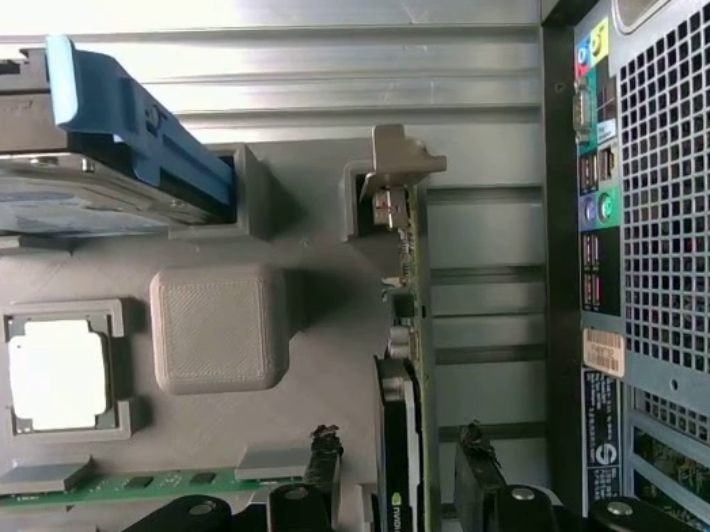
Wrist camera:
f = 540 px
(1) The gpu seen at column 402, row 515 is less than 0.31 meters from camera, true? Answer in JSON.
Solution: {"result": true}
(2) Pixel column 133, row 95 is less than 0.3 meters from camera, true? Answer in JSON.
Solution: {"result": true}
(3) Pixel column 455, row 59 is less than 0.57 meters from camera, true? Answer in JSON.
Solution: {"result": true}
